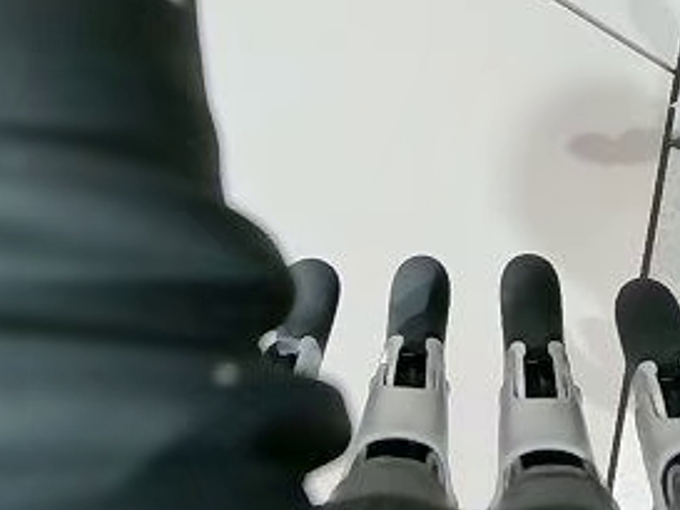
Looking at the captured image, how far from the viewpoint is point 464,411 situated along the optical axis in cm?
38.4

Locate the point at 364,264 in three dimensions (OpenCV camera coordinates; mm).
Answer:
(10, 3, 298)

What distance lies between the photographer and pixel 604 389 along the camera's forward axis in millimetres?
530

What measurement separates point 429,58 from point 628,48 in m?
0.214

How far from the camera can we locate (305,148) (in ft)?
0.845

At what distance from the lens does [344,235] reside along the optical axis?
28.5 centimetres

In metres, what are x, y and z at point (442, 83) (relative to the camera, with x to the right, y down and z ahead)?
(0.041, -0.069, 0.310)

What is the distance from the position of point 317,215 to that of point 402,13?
0.269ft

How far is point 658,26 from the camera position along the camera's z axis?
18.98 inches

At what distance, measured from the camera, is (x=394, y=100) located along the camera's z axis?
289 mm

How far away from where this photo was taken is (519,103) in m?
0.365

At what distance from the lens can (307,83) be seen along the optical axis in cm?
25.2

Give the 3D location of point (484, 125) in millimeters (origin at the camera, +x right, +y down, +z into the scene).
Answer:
(65, -58, 344)

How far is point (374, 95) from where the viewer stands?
0.280m
